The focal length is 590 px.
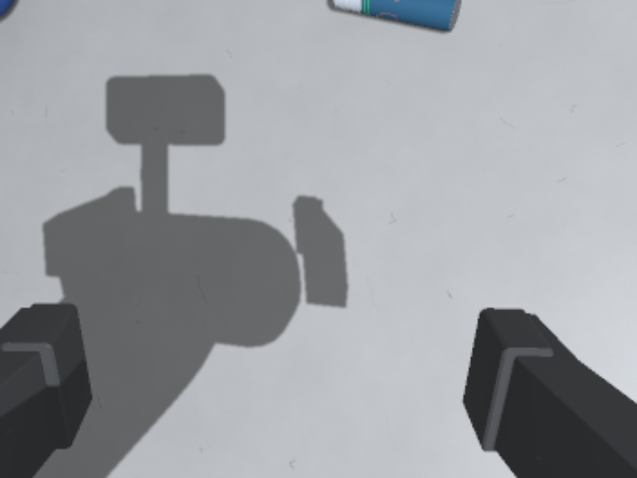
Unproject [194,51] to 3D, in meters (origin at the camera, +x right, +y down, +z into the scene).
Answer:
(-0.076, -0.114, 0.365)

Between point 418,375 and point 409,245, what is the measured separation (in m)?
0.068

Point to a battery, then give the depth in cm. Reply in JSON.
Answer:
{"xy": [397, 2], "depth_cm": 31.5}

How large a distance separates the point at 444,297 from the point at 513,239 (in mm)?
44

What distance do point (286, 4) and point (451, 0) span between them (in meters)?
0.098

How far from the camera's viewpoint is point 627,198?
289 mm

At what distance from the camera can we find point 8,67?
404mm

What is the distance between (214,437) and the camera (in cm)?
32.8

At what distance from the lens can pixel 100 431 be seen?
348 mm

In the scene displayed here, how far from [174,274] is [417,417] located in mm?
161

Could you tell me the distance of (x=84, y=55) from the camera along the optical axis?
38.7cm

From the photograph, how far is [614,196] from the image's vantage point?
291mm

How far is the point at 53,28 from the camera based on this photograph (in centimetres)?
39.7

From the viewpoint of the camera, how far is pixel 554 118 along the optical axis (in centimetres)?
30.3

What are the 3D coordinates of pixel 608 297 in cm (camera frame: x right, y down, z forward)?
(13.7, 2.8, 28.5)
